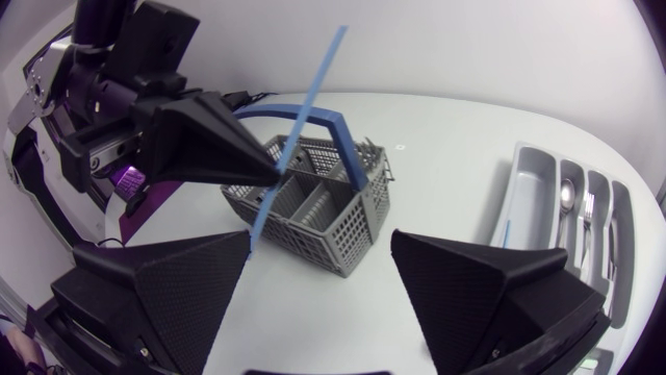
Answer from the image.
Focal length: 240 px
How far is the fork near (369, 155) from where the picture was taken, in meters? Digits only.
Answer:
0.307
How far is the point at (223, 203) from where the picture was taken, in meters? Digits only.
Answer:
0.527
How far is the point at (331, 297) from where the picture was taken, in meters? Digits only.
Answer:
0.289
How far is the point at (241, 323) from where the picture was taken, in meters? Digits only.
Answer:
0.286
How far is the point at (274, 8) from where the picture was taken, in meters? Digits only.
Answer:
0.715
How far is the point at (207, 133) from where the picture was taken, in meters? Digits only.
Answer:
0.117
